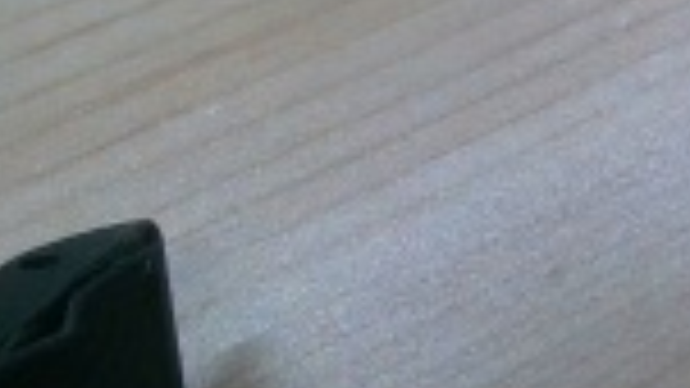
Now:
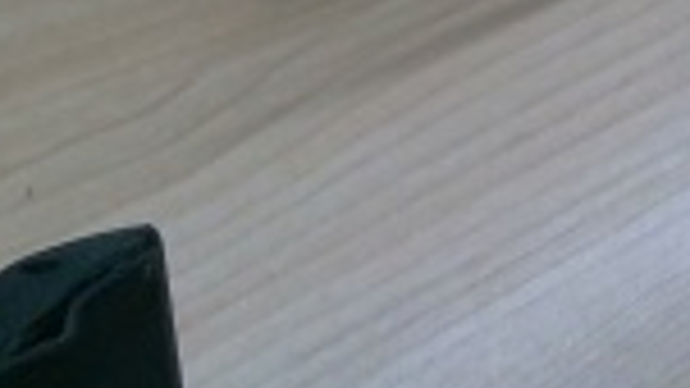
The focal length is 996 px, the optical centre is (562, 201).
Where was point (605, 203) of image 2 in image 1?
out of view
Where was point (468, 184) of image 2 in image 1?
out of view
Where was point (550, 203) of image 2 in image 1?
out of view
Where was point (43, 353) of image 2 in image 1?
on the gripper
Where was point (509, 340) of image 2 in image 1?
out of view
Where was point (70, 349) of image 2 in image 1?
on the gripper
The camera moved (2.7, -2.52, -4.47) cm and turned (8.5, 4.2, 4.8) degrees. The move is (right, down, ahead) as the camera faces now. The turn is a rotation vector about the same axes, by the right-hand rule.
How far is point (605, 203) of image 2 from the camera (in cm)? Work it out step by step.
In image 1: out of view, so can't triangulate
Estimated depth: about 18.1 cm
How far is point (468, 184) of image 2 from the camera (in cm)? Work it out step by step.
In image 1: out of view, so can't triangulate
Estimated depth: about 18.2 cm
